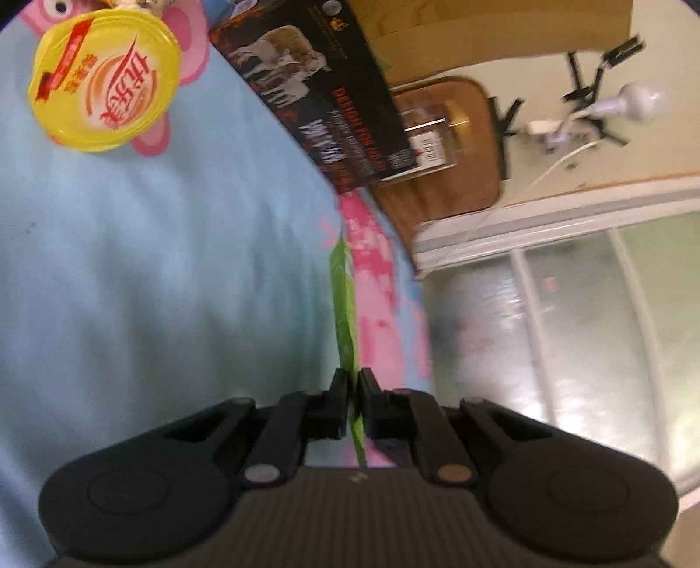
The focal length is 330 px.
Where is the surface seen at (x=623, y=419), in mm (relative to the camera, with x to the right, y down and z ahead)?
(573, 258, 492)

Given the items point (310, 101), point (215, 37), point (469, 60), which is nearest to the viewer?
point (215, 37)

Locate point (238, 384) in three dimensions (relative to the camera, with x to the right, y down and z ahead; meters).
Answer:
(-0.050, 0.035, 0.126)

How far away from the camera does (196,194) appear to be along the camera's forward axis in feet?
0.395

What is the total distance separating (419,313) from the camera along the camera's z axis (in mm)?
598

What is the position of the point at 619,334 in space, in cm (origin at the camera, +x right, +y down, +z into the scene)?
(58.3, 7.7, 55.0)

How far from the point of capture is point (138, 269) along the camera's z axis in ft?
0.290

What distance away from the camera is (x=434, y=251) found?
0.763m

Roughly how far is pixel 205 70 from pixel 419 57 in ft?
1.262

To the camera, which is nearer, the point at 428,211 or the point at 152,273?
the point at 152,273

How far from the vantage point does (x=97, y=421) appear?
6.3 centimetres

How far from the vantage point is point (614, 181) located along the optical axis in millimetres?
613

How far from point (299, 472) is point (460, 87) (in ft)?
1.781

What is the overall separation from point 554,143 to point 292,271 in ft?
1.741

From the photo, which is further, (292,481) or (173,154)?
(173,154)

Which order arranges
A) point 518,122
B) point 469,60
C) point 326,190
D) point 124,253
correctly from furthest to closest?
point 518,122 → point 469,60 → point 326,190 → point 124,253

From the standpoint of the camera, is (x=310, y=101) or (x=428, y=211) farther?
(x=428, y=211)

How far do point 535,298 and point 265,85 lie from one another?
0.671 meters

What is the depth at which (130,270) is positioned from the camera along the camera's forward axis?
8.5 cm

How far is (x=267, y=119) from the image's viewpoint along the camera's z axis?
190 mm

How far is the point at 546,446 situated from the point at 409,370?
37.0 cm

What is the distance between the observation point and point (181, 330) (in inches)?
4.05

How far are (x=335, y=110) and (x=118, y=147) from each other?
0.168m
